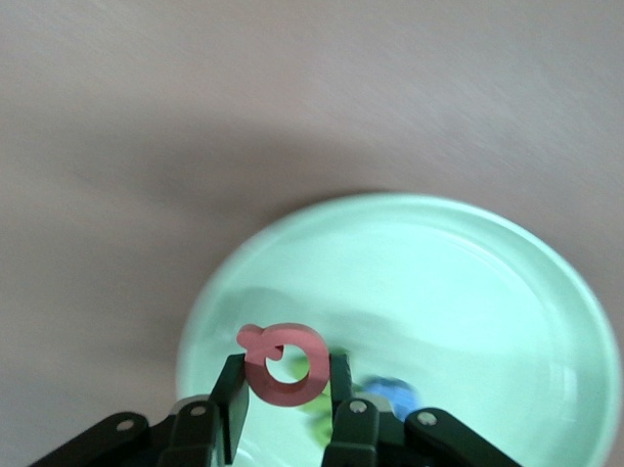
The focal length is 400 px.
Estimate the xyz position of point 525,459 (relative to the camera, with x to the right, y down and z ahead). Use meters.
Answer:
(0.112, 0.118, 0.205)

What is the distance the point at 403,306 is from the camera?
0.643 feet

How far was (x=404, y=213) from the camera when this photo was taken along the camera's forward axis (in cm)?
17.5

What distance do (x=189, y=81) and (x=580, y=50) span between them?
0.17m

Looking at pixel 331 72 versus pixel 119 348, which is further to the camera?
pixel 119 348

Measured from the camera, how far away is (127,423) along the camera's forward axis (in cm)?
10.8

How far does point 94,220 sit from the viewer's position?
200 millimetres

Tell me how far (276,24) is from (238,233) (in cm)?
9.8

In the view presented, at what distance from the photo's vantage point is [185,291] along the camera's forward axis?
8.09 inches

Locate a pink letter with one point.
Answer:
(283, 366)

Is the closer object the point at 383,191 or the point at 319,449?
the point at 383,191

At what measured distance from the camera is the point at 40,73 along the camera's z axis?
185 mm

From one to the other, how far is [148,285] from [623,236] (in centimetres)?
23.5

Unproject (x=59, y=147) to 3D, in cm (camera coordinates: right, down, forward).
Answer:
(-12.3, -4.2, 19.2)

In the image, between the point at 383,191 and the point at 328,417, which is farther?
the point at 328,417

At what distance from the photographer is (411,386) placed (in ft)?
0.67

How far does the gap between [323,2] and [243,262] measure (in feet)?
0.39

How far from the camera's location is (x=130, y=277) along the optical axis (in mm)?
206
